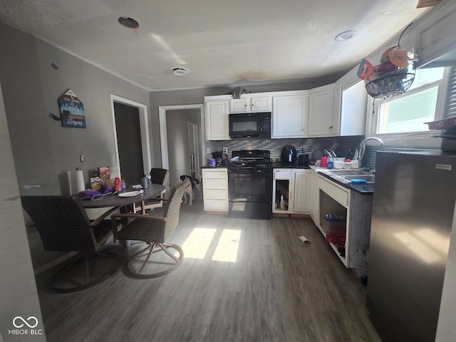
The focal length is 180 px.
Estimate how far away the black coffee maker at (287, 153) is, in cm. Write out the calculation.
Opposite edges: (288, 144), (288, 165)
Physical size ≈ 37.4 cm
Apparent size = 165 - 144 = 21 px
Depth = focal length × physical size / apparent size = 180 × 37.4 / 21 = 320.6 cm
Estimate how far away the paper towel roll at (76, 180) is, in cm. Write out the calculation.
Opposite edges: (72, 170), (75, 194)
Physical size ≈ 28.3 cm
Apparent size = √((75 - 72)² + (194 - 170)²) = 24 px
Depth = focal length × physical size / apparent size = 180 × 28.3 / 24 = 212.2 cm
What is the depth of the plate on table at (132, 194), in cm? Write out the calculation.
Opposite edges: (117, 195), (142, 192)
Physical size ≈ 27.2 cm
Apparent size = √((142 - 117)² + (195 - 192)²) = 25 px
Depth = focal length × physical size / apparent size = 180 × 27.2 / 25 = 195.8 cm
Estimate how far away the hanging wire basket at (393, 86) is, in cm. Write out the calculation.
Opposite edges: (366, 90), (414, 77)
Physical size ≈ 37.3 cm
Apparent size = √((414 - 366)² + (90 - 77)²) = 50 px
Depth = focal length × physical size / apparent size = 180 × 37.3 / 50 = 134.3 cm
